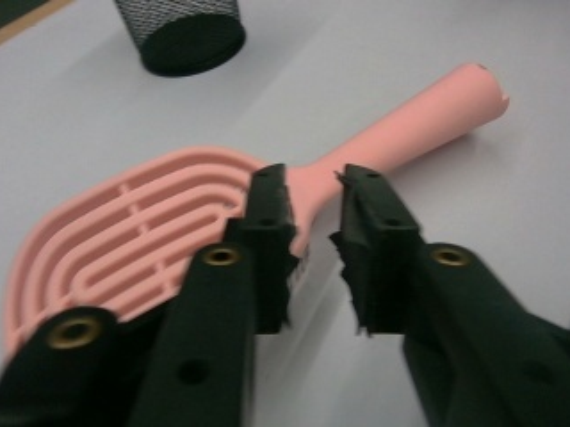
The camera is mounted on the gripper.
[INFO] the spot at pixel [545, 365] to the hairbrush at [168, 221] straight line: 12.8 cm
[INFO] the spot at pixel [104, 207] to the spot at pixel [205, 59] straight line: 16.2 cm
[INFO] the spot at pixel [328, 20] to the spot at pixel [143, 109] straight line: 15.7 cm
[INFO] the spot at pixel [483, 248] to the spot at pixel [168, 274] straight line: 12.4 cm
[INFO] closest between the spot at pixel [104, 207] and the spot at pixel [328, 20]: the spot at pixel [104, 207]
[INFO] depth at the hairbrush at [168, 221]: 14.9 cm
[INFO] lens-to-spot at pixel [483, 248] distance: 15.7 cm
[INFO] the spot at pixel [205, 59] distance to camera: 27.1 cm
